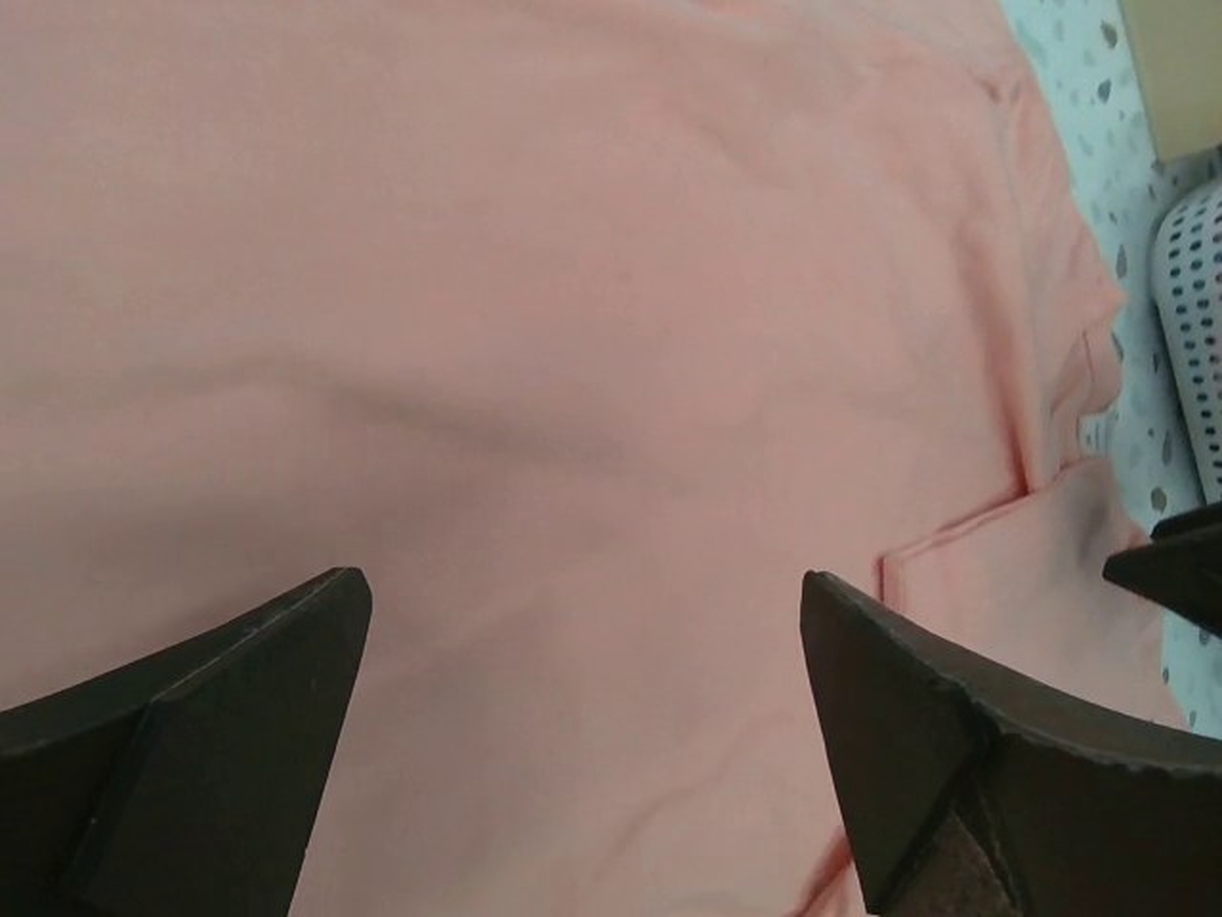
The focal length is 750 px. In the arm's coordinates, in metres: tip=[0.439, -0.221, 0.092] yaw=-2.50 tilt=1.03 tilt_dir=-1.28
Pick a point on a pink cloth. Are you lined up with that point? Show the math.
Pink cloth: at (592, 319)
Going straight down, the gripper lands at: (454, 570)
Gap right in the picture ≈ 0.045 m
Gap up in the picture ≈ 0.081 m
Picture right, in the arm's axes = (cos(yaw), sin(yaw)) = (cos(-2.50), sin(-2.50)) = (-0.801, -0.598)
Picture up, in the arm's axes = (-sin(yaw), cos(yaw)) = (0.598, -0.801)
Move = gap right · picture right + gap up · picture up = 0.045 · (-0.801, -0.598) + 0.081 · (0.598, -0.801) = (0.012, -0.092) m
Target = tip + move = (0.439, -0.221) + (0.012, -0.092) = (0.451, -0.313) m
Length of the move = √(0.012² + (-0.092)²) = 0.093 m
Lined up (within 0.02 m)? 0.093 ≥ 0.02, so no
